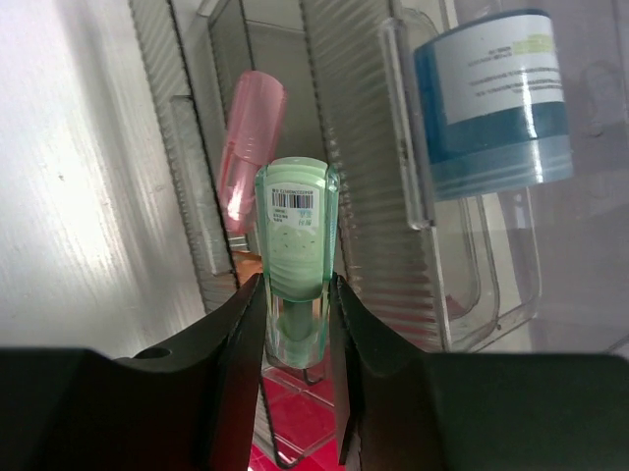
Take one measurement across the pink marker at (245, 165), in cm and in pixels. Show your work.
Physical size ≈ 8.5 cm
Opposite edges: (231, 233), (265, 74)
Apparent size = √((265 - 231)² + (233 - 74)²) = 163 px
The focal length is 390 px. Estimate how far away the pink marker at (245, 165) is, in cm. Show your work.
Depth = focal length · physical size / apparent size = 390 · 8.5 / 163 = 20.3 cm
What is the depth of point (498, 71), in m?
0.153
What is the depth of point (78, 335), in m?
0.210
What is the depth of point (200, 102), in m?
0.252
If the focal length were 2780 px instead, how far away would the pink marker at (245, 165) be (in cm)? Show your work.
Depth = focal length · physical size / apparent size = 2780 · 8.5 / 163 = 145.0 cm
